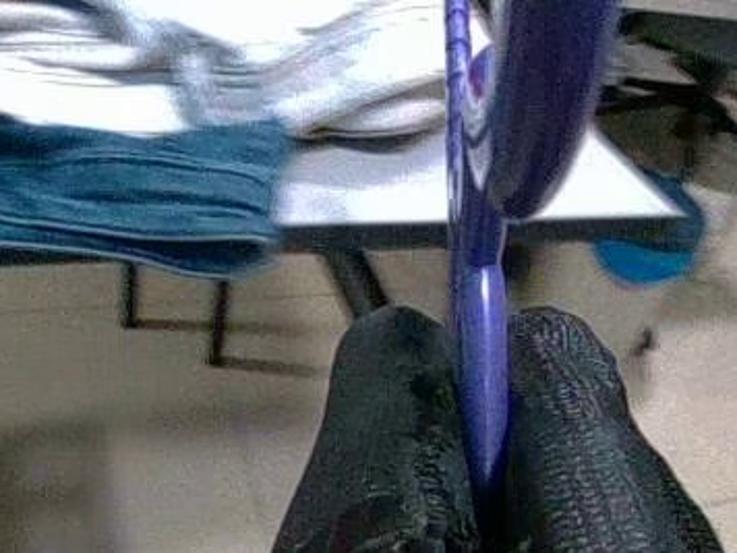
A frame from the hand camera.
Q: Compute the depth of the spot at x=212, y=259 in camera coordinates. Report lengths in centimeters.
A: 30.7
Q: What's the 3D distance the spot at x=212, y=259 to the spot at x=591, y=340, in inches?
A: 9.4
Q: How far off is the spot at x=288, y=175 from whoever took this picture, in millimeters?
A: 372
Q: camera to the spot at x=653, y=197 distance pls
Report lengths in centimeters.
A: 42.4
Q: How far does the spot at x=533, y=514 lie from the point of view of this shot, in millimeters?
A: 62
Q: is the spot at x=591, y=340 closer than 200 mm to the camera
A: yep
